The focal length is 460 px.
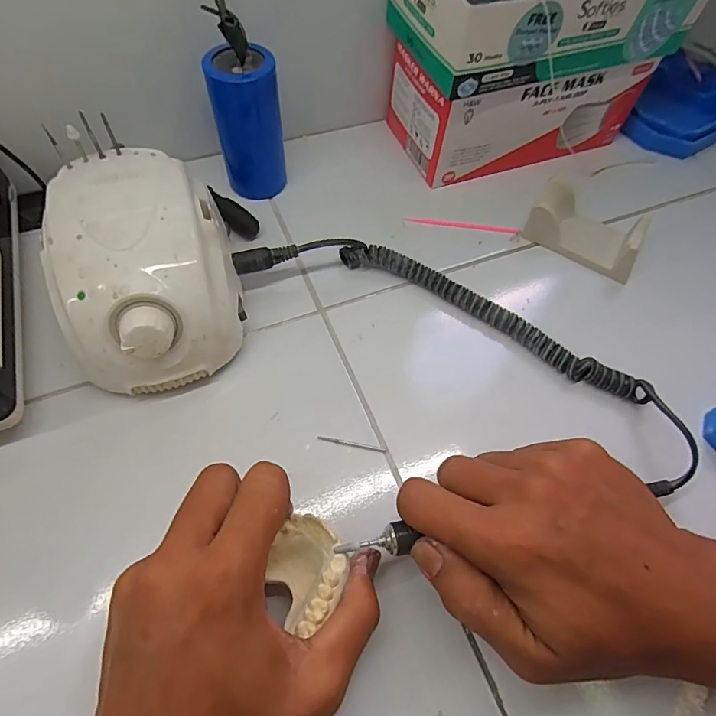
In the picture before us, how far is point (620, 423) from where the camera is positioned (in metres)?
0.31

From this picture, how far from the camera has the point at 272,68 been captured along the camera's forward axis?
0.32 meters

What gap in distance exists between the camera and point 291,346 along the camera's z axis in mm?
328

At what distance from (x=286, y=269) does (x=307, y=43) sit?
0.30 meters

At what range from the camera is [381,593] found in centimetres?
25.5

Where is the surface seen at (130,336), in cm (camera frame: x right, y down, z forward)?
(-12.4, -1.2, 25.3)

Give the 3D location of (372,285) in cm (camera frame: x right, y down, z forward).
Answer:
(1.1, -5.6, 35.8)

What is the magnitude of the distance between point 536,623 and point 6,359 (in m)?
0.31

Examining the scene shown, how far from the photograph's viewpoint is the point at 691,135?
1.389 ft

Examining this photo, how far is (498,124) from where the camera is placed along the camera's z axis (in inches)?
14.61

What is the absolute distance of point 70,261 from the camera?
260 mm

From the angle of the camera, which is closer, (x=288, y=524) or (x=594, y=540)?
(x=594, y=540)

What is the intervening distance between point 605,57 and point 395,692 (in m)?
0.44

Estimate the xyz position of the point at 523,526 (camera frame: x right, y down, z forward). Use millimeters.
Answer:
(72, 73, 201)

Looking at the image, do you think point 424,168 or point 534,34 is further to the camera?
point 424,168

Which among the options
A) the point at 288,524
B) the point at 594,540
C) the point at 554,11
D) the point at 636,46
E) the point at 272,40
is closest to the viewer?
the point at 594,540

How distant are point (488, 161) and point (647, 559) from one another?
0.32 metres

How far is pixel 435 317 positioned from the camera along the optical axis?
341 millimetres

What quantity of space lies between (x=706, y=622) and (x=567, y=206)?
0.997ft

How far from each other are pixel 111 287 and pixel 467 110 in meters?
0.28

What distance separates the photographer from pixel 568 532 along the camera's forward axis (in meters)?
0.20

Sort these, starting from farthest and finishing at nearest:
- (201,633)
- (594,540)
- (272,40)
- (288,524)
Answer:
1. (272,40)
2. (288,524)
3. (594,540)
4. (201,633)
